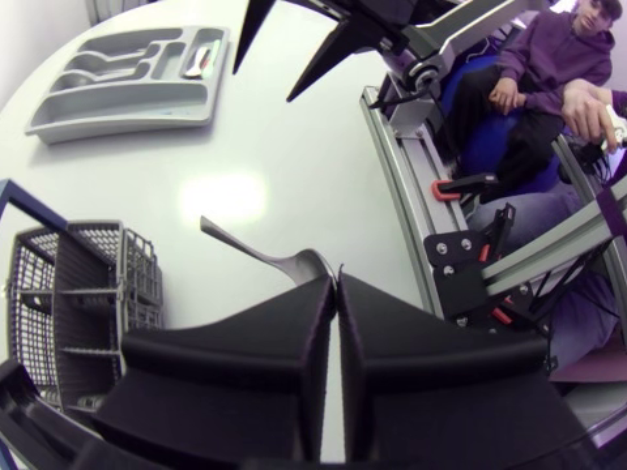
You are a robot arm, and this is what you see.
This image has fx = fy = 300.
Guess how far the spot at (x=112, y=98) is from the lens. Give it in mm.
376mm

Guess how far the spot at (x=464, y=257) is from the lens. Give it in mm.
327mm

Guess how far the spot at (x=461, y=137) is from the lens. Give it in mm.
1224mm

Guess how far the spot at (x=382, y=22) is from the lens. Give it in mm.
181mm

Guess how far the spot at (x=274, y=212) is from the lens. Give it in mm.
367mm

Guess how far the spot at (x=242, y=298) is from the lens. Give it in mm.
320mm

